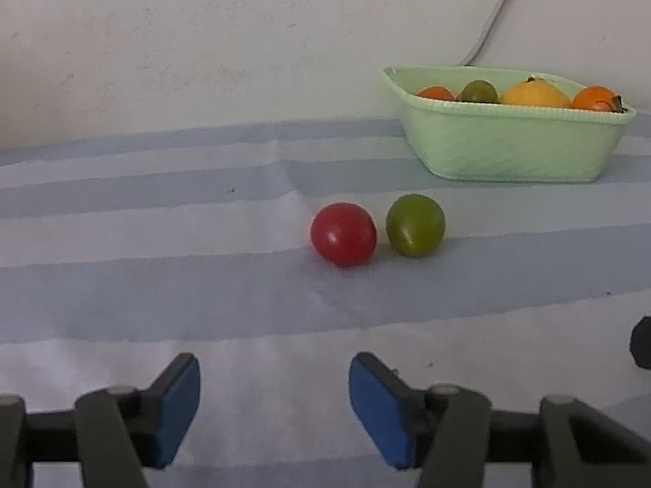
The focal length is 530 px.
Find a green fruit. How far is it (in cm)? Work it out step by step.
Pixel: (416, 221)
Edges: (415, 193), (415, 256)
Size in the image = 256 − 193 = 63 px
Actual size ≈ 3.0 cm
Distance from the camera = focal length × actual size / size in the image = 530 × 3.0 / 63 = 25.2 cm
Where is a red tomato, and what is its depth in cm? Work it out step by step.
Pixel: (342, 234)
Edges: (314, 219), (374, 249)
Size in the image = √((374 − 314)² + (249 − 219)²) = 67 px
Actual size ≈ 3.0 cm
Distance from the camera = focal length × actual size / size in the image = 530 × 3.0 / 67 = 23.7 cm
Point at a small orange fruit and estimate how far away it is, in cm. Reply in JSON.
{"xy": [596, 97], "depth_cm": 28.9}
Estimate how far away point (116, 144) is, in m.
0.432
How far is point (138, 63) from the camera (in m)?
0.436
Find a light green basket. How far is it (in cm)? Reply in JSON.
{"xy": [455, 138], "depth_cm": 30.6}
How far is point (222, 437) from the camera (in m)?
0.160
